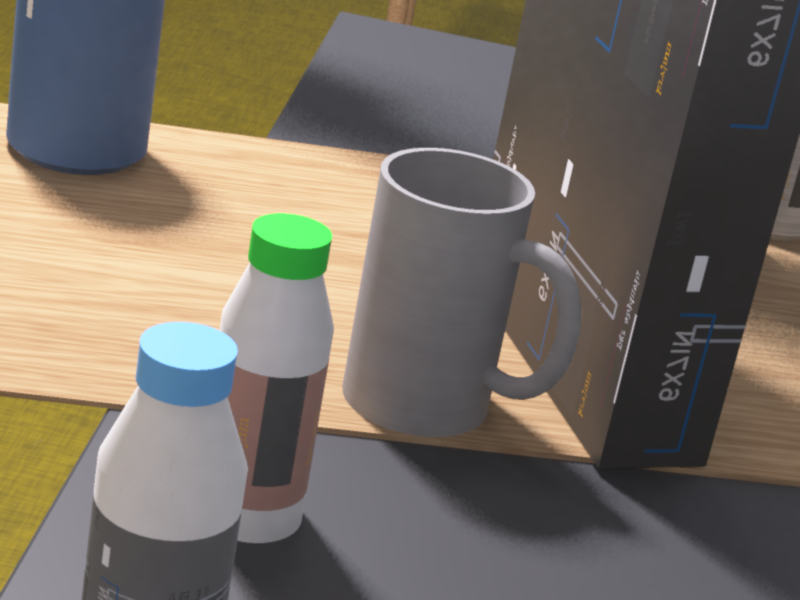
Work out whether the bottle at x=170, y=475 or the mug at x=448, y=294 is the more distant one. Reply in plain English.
That would be the mug.
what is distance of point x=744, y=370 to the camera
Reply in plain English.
Its depth is about 931 mm.
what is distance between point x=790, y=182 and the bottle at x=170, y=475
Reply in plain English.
586 mm or so.
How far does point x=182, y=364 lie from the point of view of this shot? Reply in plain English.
Roughly 564 mm.
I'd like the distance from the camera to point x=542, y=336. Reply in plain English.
About 881 mm from the camera.
